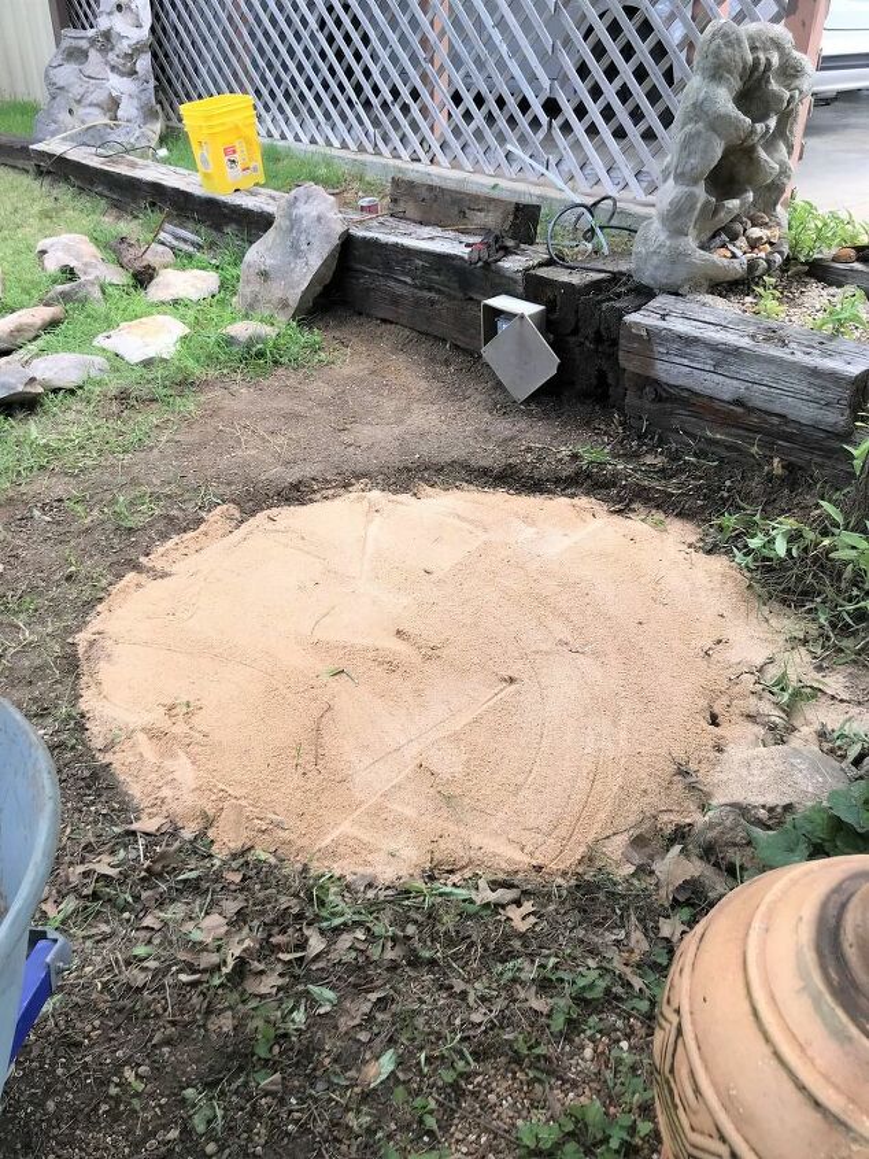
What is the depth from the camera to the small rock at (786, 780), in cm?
209.8
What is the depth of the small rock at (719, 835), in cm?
196.3
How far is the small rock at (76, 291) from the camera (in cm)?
517.2
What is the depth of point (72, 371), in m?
4.305
